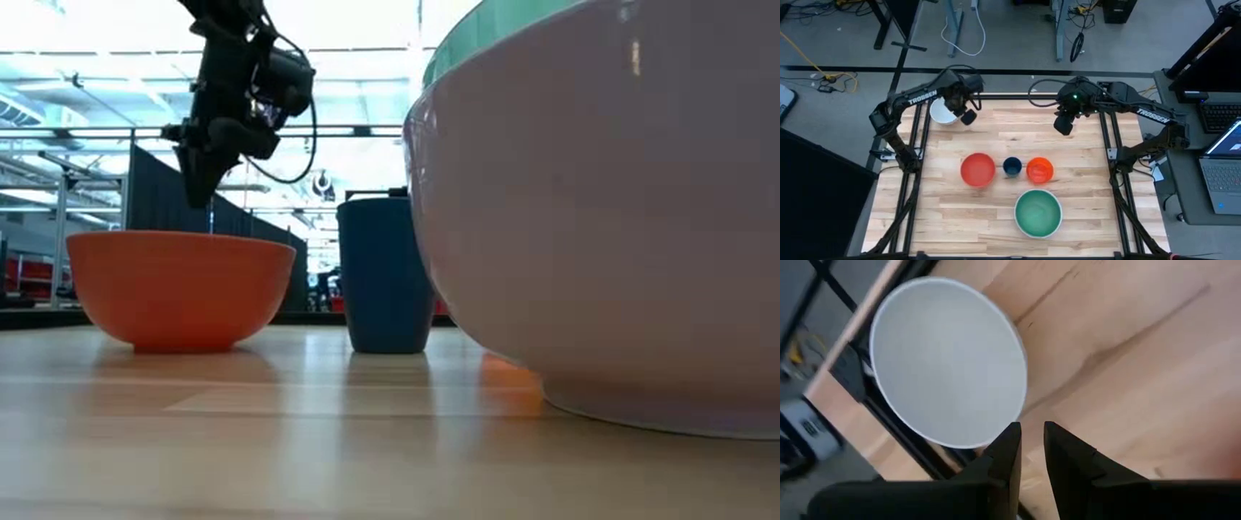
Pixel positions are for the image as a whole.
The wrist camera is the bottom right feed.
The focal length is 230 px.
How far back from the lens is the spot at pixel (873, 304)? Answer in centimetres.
Depth: 26.1 cm.

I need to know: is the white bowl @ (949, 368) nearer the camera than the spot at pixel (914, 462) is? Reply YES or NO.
YES.

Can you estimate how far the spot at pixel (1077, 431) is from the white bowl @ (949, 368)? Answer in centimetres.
15.7 cm

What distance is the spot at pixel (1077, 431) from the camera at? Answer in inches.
It's 10.5 in away.

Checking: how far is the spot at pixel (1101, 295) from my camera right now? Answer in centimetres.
That's 21.1 cm.

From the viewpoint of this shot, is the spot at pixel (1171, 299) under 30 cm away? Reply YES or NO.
YES.

